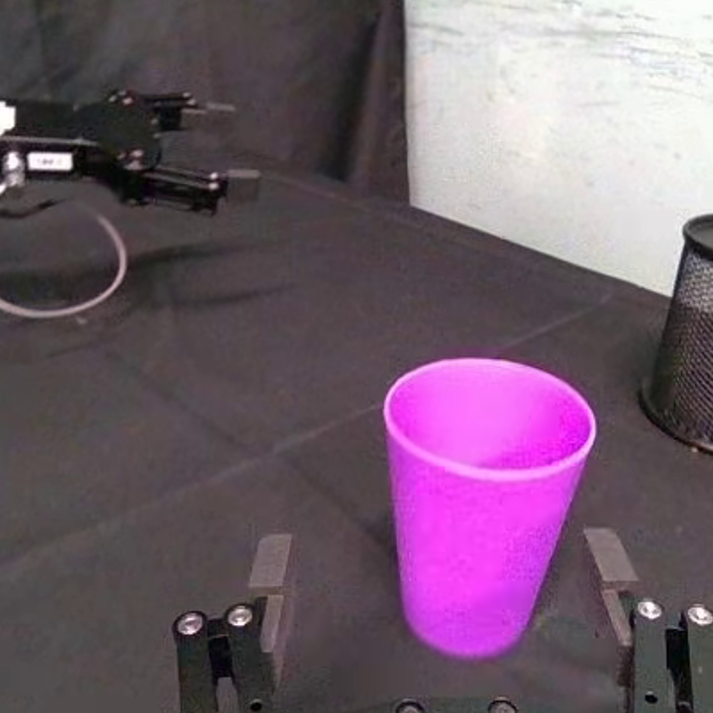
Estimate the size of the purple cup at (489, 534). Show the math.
True size ≈ 9.6 cm
Edge pixels: (489, 360), (489, 656)
Apparent size = 656 − 360 = 296 px
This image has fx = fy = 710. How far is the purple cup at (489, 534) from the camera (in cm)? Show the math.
Distance from the camera = focal length × true size ÷ apparent size = 710 × 9.6 ÷ 296 = 23.0 cm
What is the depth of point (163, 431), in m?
0.337
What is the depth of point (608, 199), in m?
0.845
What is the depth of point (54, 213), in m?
0.618
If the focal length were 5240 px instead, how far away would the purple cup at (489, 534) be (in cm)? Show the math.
Distance from the camera = focal length × true size ÷ apparent size = 5240 × 9.6 ÷ 296 = 169.9 cm
